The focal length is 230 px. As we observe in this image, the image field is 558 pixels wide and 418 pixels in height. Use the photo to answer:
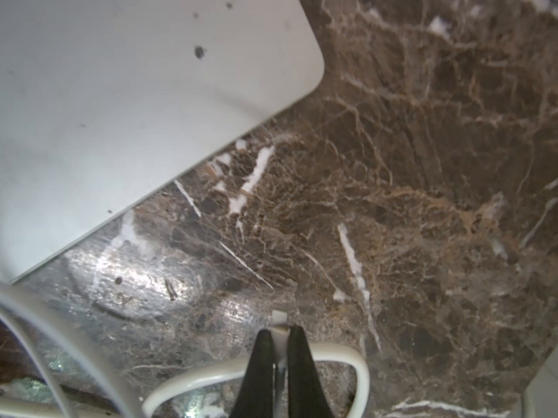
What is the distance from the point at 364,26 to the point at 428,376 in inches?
7.96

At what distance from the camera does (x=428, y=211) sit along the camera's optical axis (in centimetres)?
13.3

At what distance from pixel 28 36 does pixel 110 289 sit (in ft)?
0.366

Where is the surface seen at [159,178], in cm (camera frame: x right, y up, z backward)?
(-5.4, 1.3, -10.7)

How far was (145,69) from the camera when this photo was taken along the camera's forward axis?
0.096 metres

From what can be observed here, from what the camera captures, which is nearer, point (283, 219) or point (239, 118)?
point (239, 118)

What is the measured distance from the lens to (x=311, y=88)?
0.103 metres

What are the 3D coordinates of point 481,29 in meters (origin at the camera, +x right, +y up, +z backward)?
(0.100, 0.083, -0.114)

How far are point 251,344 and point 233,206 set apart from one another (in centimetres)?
8.1

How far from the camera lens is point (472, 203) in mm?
134

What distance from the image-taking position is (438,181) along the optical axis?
13.0 cm

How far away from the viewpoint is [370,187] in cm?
12.8

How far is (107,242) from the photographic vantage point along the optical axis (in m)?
0.125

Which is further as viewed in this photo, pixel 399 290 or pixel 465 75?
pixel 399 290

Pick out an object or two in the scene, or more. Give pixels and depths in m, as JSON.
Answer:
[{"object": "table", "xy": [417, 217], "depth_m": 0.133}, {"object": "plug", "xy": [280, 316], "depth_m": 0.141}, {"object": "laptop", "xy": [91, 108], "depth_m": 0.098}]

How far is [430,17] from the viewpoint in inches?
4.40

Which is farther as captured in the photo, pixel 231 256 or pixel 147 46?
pixel 231 256

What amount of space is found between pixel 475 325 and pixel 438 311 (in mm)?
30
